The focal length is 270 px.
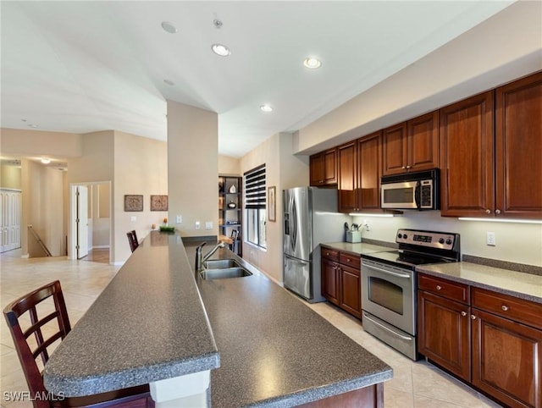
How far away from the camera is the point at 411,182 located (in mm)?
2787

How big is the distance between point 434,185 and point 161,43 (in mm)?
2868

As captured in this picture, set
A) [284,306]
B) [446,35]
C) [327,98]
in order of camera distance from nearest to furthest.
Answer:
1. [284,306]
2. [446,35]
3. [327,98]

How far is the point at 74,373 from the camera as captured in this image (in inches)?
21.3

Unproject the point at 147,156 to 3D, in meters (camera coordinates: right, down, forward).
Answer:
(-3.19, -1.24, 7.05)

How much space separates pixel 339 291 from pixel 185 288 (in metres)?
2.90

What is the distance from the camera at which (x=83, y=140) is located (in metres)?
6.78

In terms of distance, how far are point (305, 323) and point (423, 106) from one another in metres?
2.29

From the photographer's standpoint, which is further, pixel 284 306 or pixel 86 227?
pixel 86 227

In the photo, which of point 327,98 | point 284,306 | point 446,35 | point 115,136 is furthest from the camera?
point 115,136

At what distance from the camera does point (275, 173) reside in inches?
194

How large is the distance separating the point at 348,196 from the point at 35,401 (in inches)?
141

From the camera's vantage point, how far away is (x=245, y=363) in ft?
3.19

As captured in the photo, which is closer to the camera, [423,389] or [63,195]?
[423,389]

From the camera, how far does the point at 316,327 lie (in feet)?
4.15

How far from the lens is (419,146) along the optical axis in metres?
2.76

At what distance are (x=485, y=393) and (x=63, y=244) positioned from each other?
1036cm

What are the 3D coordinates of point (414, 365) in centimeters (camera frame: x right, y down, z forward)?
(130, 146, 246)

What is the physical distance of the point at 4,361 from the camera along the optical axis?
2.59 m

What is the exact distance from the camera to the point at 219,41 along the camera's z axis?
229 centimetres

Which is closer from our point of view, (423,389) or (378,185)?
(423,389)

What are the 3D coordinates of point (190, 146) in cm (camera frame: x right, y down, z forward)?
(-118, -85, 401)

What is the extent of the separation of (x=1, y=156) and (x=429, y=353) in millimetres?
9300
